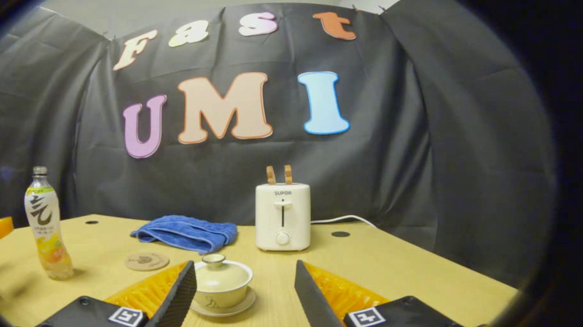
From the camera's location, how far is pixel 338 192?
2.322ft

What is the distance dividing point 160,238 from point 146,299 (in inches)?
17.03

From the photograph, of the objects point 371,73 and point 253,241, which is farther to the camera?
point 371,73

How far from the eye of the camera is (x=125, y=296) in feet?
0.189

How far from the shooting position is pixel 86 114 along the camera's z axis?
0.681 meters

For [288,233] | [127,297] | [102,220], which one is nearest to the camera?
[127,297]

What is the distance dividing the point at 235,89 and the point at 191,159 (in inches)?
14.33

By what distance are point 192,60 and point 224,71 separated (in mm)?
191

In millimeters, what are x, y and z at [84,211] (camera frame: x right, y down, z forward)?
(-1055, 255, 620)

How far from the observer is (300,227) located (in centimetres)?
42.9

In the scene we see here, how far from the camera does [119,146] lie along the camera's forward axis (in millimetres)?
686

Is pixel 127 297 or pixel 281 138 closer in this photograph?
pixel 127 297

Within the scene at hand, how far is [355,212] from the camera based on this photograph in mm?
701

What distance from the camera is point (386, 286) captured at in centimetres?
23.2

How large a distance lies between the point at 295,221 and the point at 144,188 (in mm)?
657

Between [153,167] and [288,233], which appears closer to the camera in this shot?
[288,233]

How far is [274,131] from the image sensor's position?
2.433 ft

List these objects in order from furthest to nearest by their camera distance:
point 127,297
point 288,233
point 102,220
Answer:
point 102,220 → point 288,233 → point 127,297

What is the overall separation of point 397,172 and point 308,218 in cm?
42.9

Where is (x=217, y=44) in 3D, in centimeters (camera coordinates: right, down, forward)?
(-30.4, -65.0, 76.9)

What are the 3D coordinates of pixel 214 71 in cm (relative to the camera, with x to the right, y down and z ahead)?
(-30.6, -46.4, 76.0)

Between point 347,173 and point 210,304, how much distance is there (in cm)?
63.1

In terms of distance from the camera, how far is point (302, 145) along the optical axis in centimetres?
74.1
